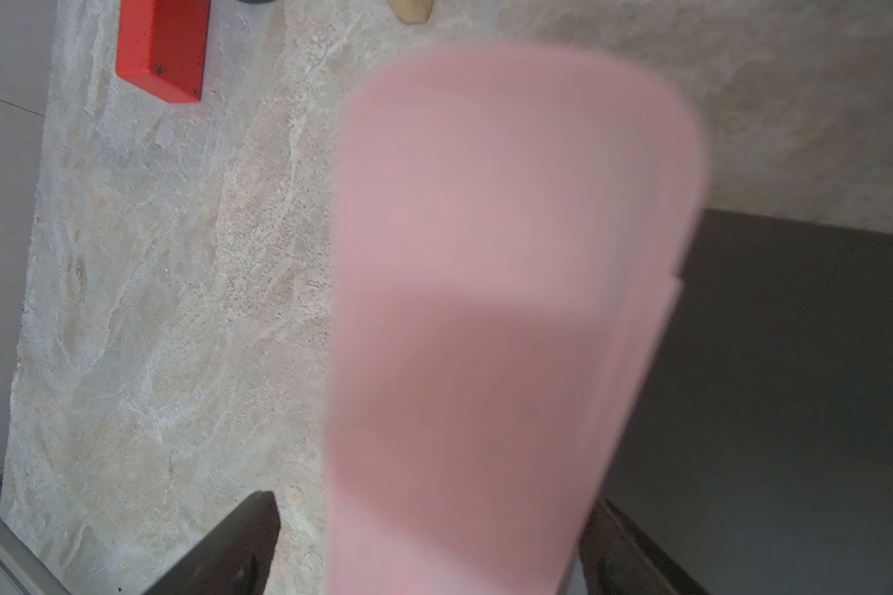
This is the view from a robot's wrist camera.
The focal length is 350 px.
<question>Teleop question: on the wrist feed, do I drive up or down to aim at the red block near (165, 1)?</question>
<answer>up</answer>
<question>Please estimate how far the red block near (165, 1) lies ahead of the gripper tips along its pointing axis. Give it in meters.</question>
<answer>0.168 m</answer>
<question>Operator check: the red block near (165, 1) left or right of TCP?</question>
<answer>left</answer>
